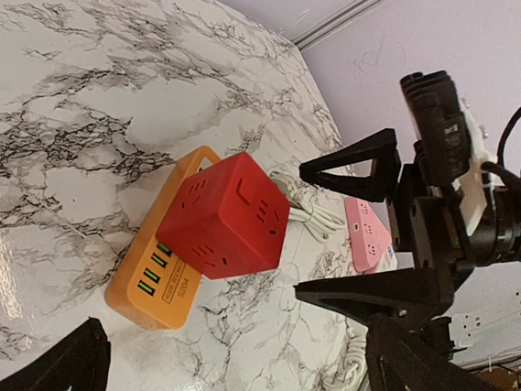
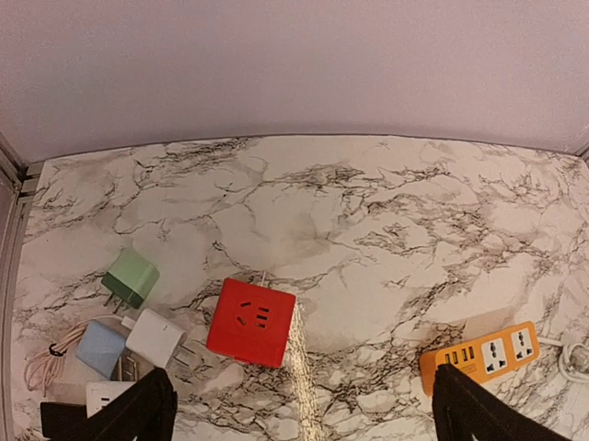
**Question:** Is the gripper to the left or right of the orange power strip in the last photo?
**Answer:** left

